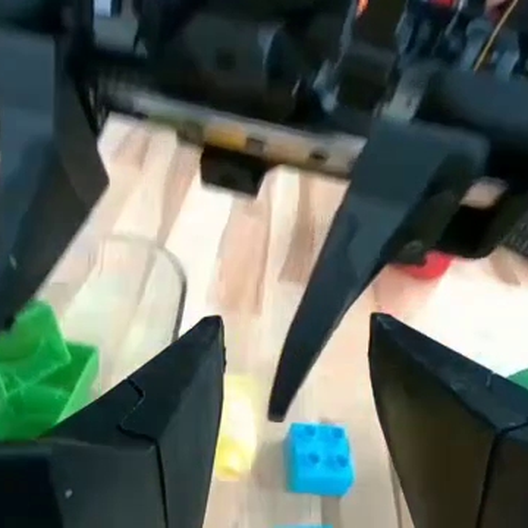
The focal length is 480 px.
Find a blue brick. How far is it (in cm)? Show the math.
Pixel: (317, 455)
Opposite edges: (319, 423), (319, 495)
Size in pixels = 495 − 423 = 72 px
Physical size ≈ 3.7 cm
Depth = focal length × physical size ÷ size in pixels = 480 × 3.7 ÷ 72 = 24.7 cm
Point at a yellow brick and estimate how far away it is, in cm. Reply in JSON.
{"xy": [232, 426], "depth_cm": 28.5}
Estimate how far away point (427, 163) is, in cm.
11.7
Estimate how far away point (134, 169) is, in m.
0.49
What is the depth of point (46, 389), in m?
0.22
